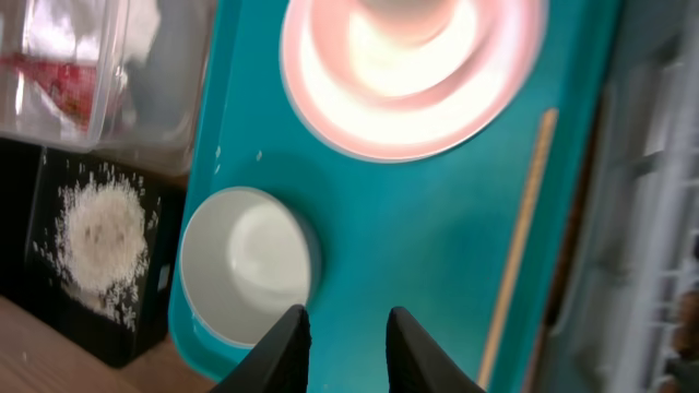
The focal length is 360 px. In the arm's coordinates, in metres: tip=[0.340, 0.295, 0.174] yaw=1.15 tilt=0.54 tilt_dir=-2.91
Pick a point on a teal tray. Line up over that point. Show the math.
Teal tray: at (411, 219)
Where the gripper would land: (430, 241)
Error right in the image ≈ -0.014 m
Error up in the image ≈ 0.016 m
Image right, in the arm's axes = (cos(yaw), sin(yaw)) = (cos(1.15), sin(1.15)) = (0.408, 0.913)
Image up, in the arm's axes = (-sin(yaw), cos(yaw)) = (-0.913, 0.408)
Move = error right × image right + error up × image up = -0.014 × (0.408, 0.913) + 0.016 × (-0.913, 0.408) = (-0.020, -0.006) m
Goal = tip + move = (0.340, 0.295) + (-0.020, -0.006) = (0.320, 0.289) m
Length of the move = √((-0.020)² + (-0.006)²) = 0.021 m
Lined up already (within 0.02 m)? 0.021 ≥ 0.02, so no
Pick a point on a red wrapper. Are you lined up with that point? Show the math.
Red wrapper: at (67, 80)
Where the gripper would land: (430, 241)
Error right in the image ≈ -0.339 m
Error up in the image ≈ 0.143 m
Image right, in the arm's axes = (cos(yaw), sin(yaw)) = (cos(1.15), sin(1.15)) = (0.408, 0.913)
Image up, in the arm's axes = (-sin(yaw), cos(yaw)) = (-0.913, 0.408)
Move = error right × image right + error up × image up = -0.339 × (0.408, 0.913) + 0.143 × (-0.913, 0.408) = (-0.269, -0.251) m
Goal = tip + move = (0.340, 0.295) + (-0.269, -0.251) = (0.071, 0.044) m
Length of the move = √((-0.269)² + (-0.251)²) = 0.368 m
Lined up (within 0.02 m)? 0.368 ≥ 0.02, so no
